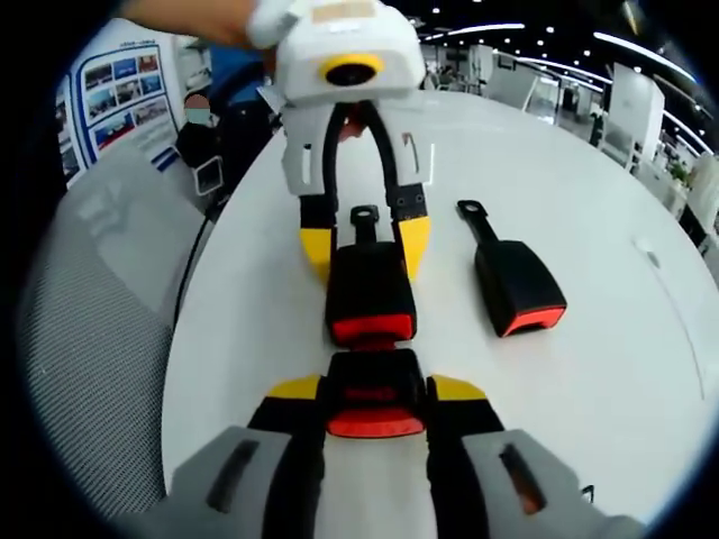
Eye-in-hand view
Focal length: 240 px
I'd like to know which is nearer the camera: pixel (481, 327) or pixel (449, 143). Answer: That would be pixel (481, 327).
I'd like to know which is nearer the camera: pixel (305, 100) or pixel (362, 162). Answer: That would be pixel (305, 100).
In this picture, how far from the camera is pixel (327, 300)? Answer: Estimated at 13.8 centimeters.
